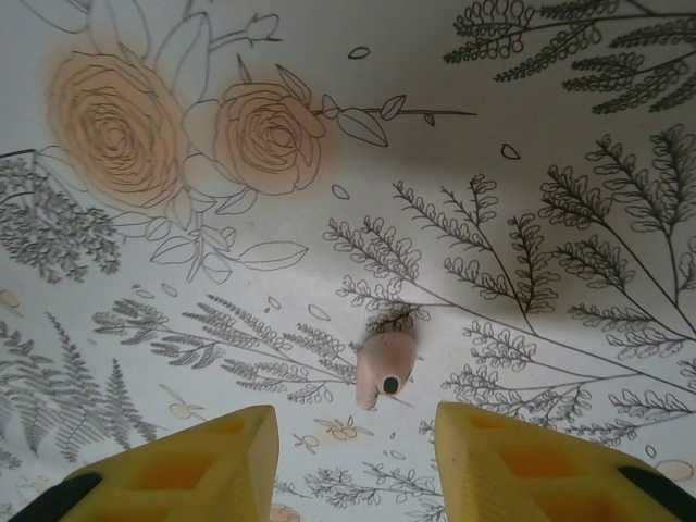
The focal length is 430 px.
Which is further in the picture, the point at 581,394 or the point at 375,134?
the point at 581,394

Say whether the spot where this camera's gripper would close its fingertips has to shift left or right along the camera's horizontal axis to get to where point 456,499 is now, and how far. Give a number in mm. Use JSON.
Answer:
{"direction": "right", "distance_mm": 18}

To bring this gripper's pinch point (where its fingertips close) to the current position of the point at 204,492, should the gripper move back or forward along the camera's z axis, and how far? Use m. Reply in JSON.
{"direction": "back", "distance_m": 0.035}

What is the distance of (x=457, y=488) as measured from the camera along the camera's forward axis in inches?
2.99

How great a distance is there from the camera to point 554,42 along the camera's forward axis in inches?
2.94

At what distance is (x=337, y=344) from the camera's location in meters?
0.123

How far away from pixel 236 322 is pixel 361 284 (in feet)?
0.143

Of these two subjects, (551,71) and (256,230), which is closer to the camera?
(551,71)

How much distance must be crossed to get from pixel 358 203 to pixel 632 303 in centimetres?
6.6

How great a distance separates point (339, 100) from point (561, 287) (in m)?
0.065

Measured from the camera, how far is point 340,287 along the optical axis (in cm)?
11.3

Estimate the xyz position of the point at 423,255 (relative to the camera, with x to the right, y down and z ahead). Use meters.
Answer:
(0.017, -0.001, 0.102)

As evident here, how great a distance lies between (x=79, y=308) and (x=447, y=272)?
125 mm

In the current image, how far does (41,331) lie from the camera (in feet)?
0.516

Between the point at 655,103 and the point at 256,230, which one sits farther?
the point at 256,230

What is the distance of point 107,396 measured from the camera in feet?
0.553

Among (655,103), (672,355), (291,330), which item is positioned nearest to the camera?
(655,103)

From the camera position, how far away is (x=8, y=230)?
13.4 cm

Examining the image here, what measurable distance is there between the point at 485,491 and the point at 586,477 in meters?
0.014

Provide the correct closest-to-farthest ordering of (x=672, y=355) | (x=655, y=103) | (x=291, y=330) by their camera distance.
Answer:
1. (x=655, y=103)
2. (x=672, y=355)
3. (x=291, y=330)

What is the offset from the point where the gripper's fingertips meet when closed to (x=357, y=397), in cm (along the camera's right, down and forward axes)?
(0.1, 0.7, 3.8)

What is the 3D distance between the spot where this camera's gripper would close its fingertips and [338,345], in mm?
32

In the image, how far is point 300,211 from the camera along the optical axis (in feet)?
0.343

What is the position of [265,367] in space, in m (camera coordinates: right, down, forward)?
(-0.027, 0.034, 0.136)

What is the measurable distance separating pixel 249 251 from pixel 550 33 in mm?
84

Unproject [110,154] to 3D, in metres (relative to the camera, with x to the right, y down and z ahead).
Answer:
(-0.063, -0.028, 0.110)

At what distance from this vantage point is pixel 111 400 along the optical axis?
0.169 m
